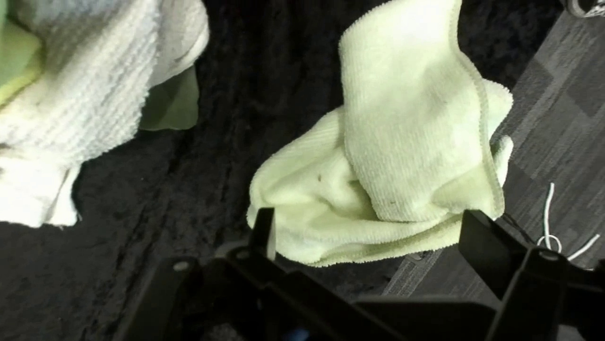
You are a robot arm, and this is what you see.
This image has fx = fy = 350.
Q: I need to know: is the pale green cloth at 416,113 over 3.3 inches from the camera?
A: Yes
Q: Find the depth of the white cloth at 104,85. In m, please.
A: 0.157 metres
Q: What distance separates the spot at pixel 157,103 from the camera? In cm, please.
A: 21.4 centimetres
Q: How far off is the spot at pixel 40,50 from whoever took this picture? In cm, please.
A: 14.6 centimetres
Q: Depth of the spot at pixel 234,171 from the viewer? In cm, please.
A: 24.7 centimetres
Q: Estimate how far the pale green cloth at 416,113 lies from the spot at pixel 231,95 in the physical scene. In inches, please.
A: 4.7 inches
